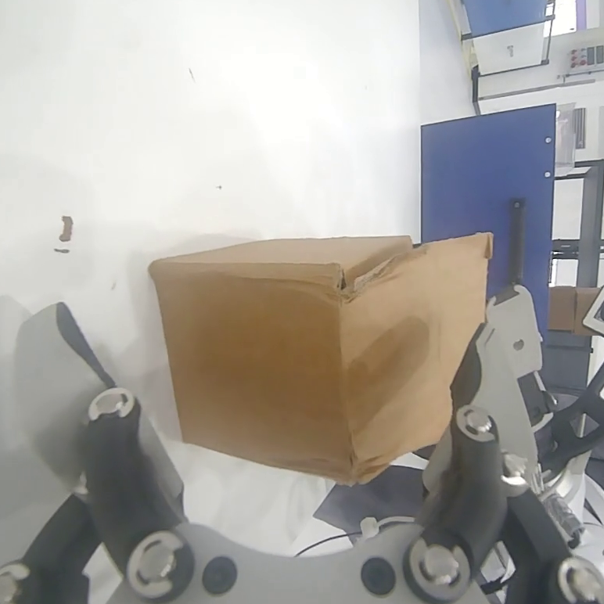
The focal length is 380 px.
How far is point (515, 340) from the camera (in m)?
0.167
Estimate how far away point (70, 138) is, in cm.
11.8
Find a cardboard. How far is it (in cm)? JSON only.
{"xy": [570, 303], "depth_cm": 69.7}
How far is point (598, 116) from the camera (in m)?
5.058
